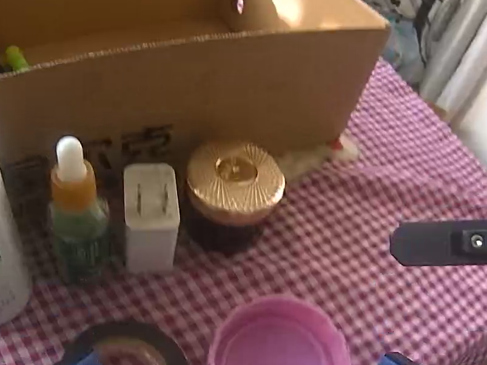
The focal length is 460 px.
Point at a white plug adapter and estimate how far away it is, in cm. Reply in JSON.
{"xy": [151, 216], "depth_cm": 21.4}
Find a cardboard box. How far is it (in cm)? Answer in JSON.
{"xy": [130, 91], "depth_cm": 19.4}
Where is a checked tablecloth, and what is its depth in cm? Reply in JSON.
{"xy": [390, 286], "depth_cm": 27.5}
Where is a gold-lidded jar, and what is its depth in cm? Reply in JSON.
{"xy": [235, 197], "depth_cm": 23.6}
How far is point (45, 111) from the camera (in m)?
0.179
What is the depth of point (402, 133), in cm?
37.0
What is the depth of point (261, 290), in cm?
25.5
